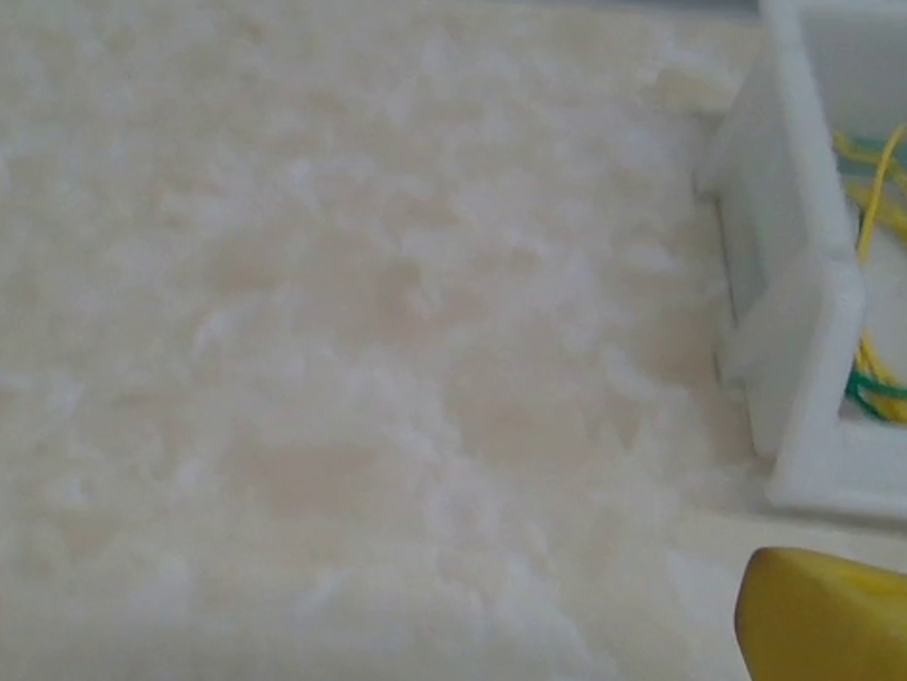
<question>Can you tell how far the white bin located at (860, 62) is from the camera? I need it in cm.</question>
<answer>28.7 cm.</answer>
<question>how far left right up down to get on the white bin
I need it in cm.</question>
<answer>19.0 cm right and 3.1 cm up.</answer>
